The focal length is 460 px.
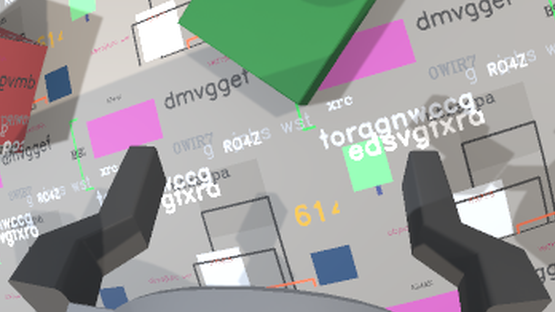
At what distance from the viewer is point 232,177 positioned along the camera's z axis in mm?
266

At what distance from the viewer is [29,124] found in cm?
30.3

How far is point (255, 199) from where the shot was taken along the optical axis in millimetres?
264

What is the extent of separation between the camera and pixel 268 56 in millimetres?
230

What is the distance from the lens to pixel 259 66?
0.232 meters

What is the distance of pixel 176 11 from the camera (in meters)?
0.267

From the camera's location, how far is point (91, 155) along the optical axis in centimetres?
29.0

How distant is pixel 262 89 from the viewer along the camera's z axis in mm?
257

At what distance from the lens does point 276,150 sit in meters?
0.258
